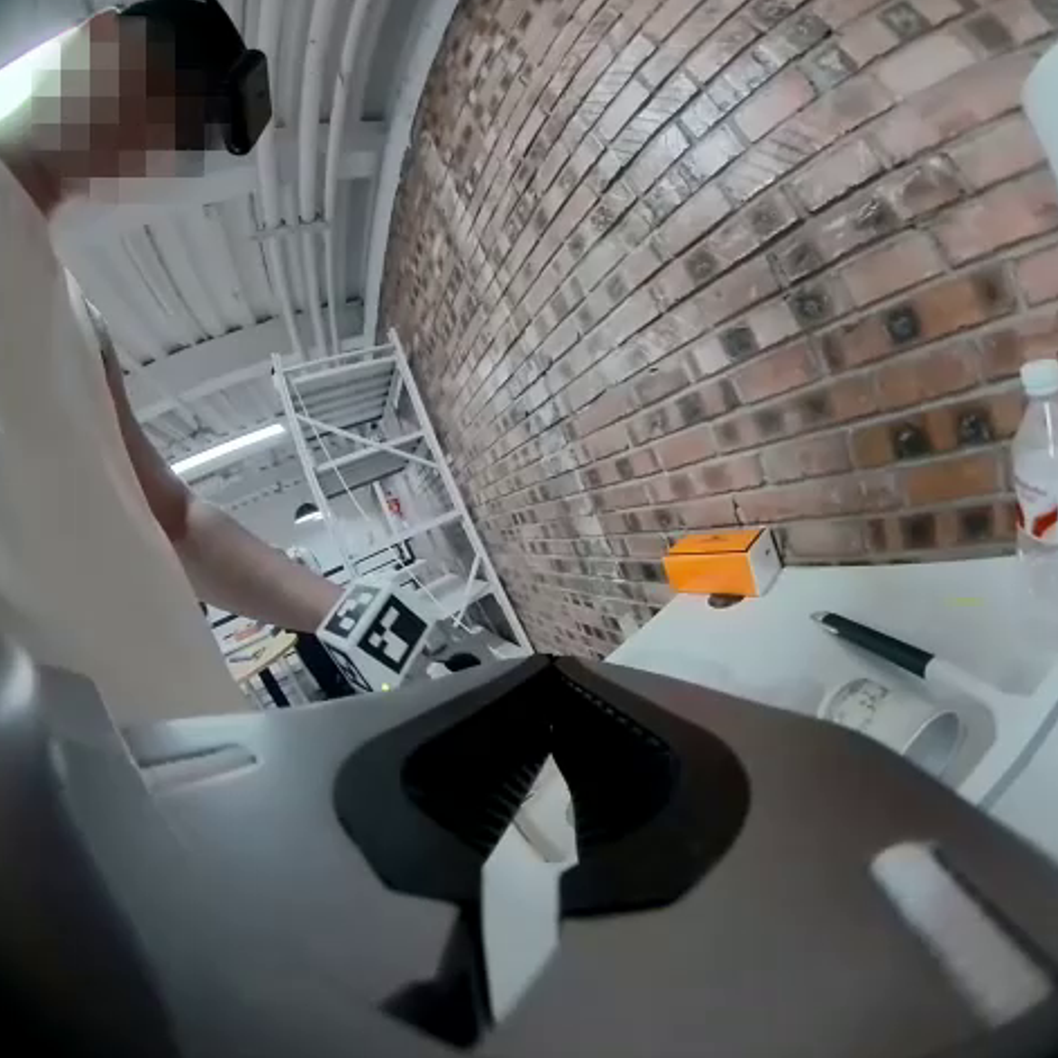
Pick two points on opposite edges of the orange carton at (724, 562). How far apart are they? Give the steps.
True size ≈ 18.0 cm
Opposite edges: (663, 562), (778, 562)
Size in pixels = 778 - 663 = 115 px
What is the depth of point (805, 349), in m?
0.35
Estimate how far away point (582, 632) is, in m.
1.15
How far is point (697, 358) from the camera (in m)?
0.48
